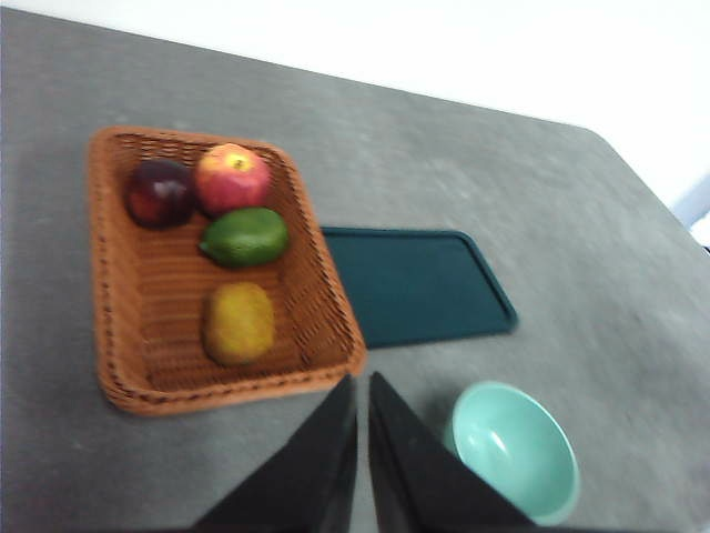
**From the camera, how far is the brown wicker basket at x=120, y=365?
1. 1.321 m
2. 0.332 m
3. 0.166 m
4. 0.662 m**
2

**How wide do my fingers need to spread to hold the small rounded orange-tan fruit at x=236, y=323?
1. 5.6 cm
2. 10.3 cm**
1

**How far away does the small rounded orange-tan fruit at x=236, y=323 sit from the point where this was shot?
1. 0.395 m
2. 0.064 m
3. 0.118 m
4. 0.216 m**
1

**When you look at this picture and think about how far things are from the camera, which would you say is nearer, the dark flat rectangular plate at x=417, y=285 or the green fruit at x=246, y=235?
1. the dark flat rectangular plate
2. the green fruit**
2

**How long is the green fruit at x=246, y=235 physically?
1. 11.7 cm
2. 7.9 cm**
2

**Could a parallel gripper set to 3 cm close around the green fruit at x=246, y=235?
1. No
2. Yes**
1

